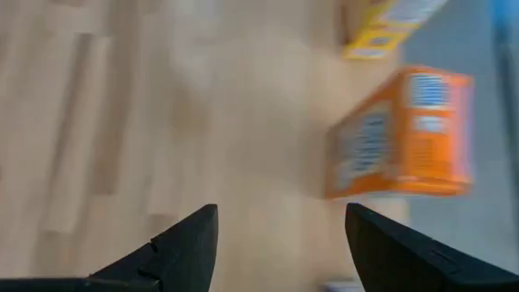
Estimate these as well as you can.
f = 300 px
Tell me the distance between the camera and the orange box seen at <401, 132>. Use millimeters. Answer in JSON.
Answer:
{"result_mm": 171}
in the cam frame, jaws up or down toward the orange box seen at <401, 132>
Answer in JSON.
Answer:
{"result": "up"}
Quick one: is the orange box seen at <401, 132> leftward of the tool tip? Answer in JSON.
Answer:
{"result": false}
